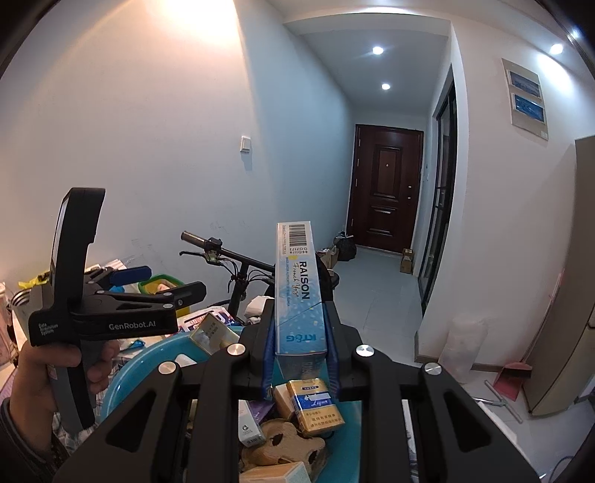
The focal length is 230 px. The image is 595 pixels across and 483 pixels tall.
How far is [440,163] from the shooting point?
2.195 metres

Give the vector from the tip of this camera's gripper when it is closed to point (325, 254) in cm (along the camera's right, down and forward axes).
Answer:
(34.6, 4.5, 261.7)

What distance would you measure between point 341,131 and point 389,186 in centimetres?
128.4

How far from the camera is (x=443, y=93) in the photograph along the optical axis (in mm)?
1495

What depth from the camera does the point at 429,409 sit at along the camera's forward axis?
49mm

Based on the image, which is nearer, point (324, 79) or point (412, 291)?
point (324, 79)

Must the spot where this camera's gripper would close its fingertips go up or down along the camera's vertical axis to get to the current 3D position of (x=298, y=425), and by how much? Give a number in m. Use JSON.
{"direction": "down", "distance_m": 0.197}

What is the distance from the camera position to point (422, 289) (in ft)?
7.490

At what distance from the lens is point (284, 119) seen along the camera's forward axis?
1.526m

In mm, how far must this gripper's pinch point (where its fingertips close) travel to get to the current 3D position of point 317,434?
220

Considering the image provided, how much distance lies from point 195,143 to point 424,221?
2.868m

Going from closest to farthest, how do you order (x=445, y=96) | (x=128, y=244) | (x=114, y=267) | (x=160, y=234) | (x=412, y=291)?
(x=114, y=267), (x=128, y=244), (x=160, y=234), (x=445, y=96), (x=412, y=291)

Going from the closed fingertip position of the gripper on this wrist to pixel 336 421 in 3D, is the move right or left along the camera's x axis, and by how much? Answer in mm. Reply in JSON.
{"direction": "right", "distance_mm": 50}

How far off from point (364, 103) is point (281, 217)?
269.2 cm

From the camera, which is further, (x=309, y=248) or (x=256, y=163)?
(x=256, y=163)

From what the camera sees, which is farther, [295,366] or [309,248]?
[309,248]

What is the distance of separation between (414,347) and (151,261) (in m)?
1.797

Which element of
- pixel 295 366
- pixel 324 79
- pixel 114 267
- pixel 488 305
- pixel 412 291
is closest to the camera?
pixel 295 366

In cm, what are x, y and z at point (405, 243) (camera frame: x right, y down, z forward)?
(184.4, -7.5, 358.1)

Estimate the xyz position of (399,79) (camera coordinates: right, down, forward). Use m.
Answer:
(1.205, -1.984, 1.944)

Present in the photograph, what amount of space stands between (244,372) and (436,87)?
286.4cm

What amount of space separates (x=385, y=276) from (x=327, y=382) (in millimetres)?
2740

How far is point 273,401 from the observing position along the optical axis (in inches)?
11.20

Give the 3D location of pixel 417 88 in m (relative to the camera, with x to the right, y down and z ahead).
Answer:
(1.492, -1.965, 2.013)

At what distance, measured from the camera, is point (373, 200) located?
145.08 inches

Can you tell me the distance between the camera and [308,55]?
157.4cm

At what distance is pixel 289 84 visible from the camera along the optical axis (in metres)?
1.452
